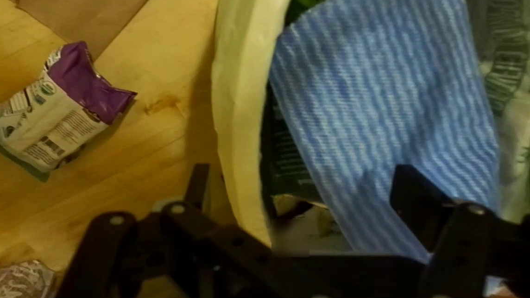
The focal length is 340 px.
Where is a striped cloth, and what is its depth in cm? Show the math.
Pixel: (381, 86)
Opposite edges: (292, 136), (484, 91)
Apparent size = √((484 − 292)² + (136 − 91)²) = 197 px
Real size ≈ 10.8 cm
Depth = focal length × real size / apparent size = 340 × 10.8 / 197 = 18.6 cm
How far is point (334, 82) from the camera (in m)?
0.177
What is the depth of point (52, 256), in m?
0.437
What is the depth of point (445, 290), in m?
0.072
